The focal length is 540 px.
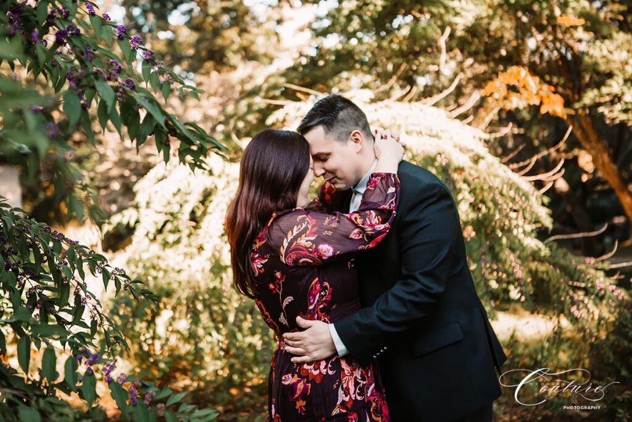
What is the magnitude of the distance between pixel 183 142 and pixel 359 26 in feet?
15.9

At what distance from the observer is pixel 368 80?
598 cm

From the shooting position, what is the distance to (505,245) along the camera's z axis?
412 centimetres

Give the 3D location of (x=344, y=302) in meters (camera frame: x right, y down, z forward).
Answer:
(0.11, 0.37, 2.16)

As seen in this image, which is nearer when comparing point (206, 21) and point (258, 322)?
point (258, 322)

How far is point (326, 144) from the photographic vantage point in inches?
93.4

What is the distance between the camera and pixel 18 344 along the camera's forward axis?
119 centimetres

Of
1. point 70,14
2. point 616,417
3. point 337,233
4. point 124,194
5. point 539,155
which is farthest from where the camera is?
point 124,194

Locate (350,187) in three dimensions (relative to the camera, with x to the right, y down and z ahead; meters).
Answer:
(0.16, -0.11, 2.49)

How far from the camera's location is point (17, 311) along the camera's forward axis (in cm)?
123

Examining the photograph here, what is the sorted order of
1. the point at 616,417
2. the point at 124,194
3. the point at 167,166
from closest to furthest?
the point at 616,417 → the point at 167,166 → the point at 124,194

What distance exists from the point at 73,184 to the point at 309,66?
524cm

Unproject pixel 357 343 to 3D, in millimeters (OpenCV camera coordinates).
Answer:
(155, 501, 2039)

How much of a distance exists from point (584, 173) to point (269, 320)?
9.89 m

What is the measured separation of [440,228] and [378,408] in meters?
0.75

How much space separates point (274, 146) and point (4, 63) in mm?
3781

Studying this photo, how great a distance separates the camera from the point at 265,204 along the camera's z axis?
2.07 m

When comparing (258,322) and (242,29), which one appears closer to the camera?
(258,322)

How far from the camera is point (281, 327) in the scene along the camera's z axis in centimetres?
218

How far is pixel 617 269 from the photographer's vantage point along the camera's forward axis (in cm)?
895

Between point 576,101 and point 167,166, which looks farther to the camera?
point 576,101

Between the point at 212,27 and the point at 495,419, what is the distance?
9.80 m

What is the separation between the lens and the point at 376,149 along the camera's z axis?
2.38m
